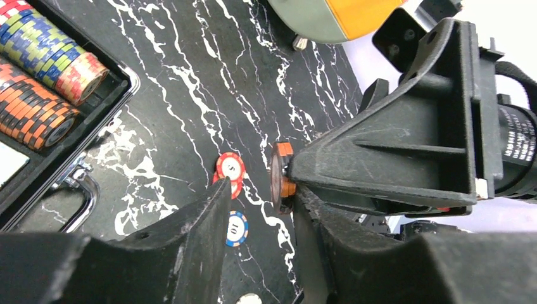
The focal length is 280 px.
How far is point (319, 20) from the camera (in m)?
0.39
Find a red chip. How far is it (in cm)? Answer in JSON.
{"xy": [230, 164], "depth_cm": 32.6}
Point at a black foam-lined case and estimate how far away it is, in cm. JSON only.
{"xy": [26, 187], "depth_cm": 17.3}
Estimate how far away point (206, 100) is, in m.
0.33
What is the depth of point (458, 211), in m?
0.14
